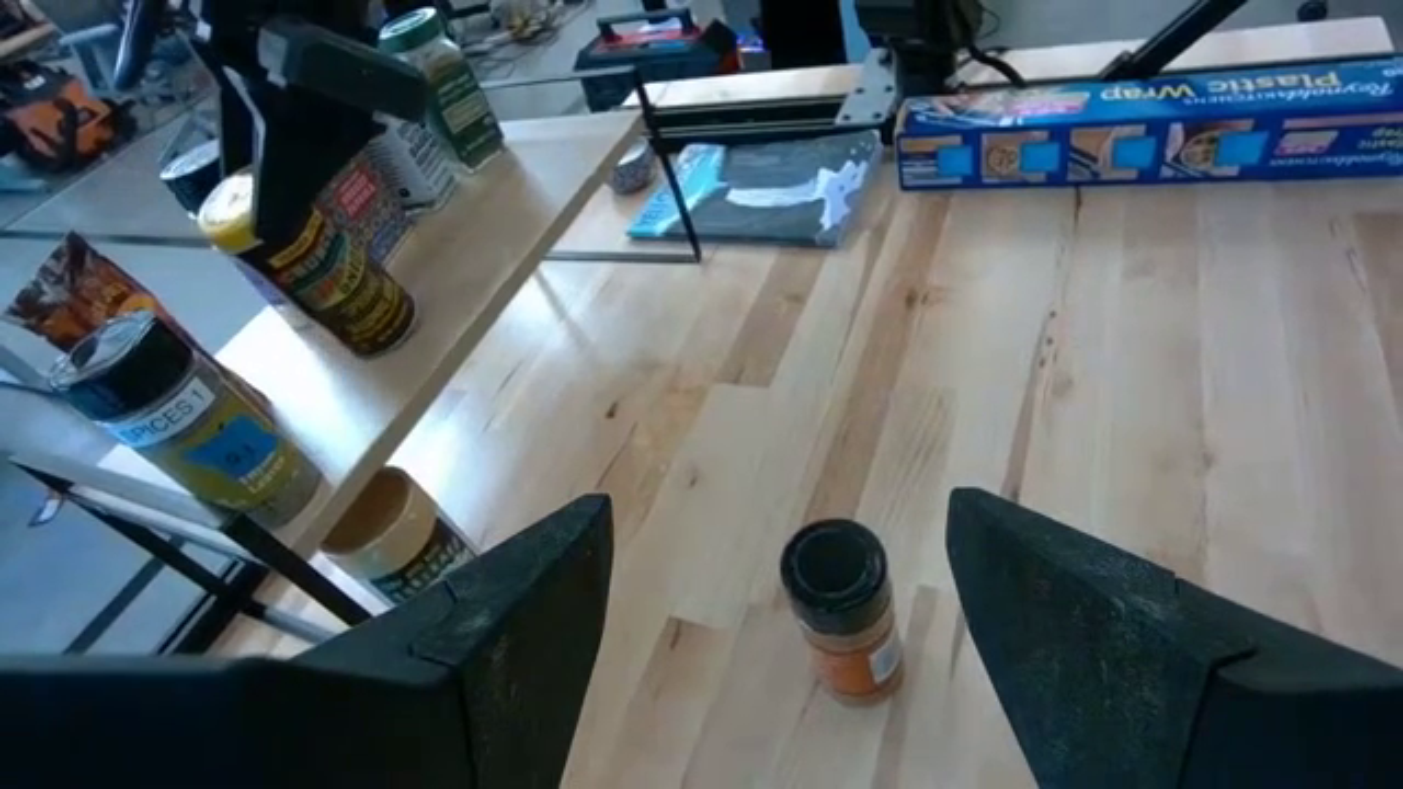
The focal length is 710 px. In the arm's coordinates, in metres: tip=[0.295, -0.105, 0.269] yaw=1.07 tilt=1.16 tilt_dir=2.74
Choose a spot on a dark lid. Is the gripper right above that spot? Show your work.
Dark lid: pixel (840, 608)
Spot straight below the gripper: below the picture
Gap right in the picture ≈ 0.003 m
Gap up in the picture ≈ 0.082 m
Picture right, in the arm's axes = (cos(yaw), sin(yaw)) = (cos(1.07), sin(1.07)) = (0.480, 0.877)
Picture up, in the arm's axes = (-sin(yaw), cos(yaw)) = (-0.877, 0.480)
Move = gap right × picture right + gap up × picture up = 0.003 × (0.480, 0.877) + 0.082 × (-0.877, 0.480) = (-0.070, 0.042) m
New position = tip + move = (0.295, -0.105) + (-0.070, 0.042) = (0.225, -0.063) m
Length of the move = √((-0.070)² + 0.042²) = 0.082 m
Lined up (within 0.02 m)? 0.082 ≥ 0.02, so no
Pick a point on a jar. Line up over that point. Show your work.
Jar: pixel (325, 261)
Spot straight below the gripper: below the picture
Gap right in the picture ≈ -0.225 m
Gap up in the picture ≈ 0.244 m
Picture right, in the arm's axes = (cos(yaw), sin(yaw)) = (cos(1.07), sin(1.07)) = (0.480, 0.877)
Picture up, in the arm's axes = (-sin(yaw), cos(yaw)) = (-0.877, 0.480)
Move = gap right × picture right + gap up × picture up = -0.225 × (0.480, 0.877) + 0.244 × (-0.877, 0.480) = (-0.322, -0.080) m
New position = tip + move = (0.295, -0.105) + (-0.322, -0.080) = (-0.027, -0.185) m
Length of the move = √((-0.322)² + (-0.080)²) = 0.332 m
Lined up before the move (within 0.02 m)? 0.332 ≥ 0.02, so no
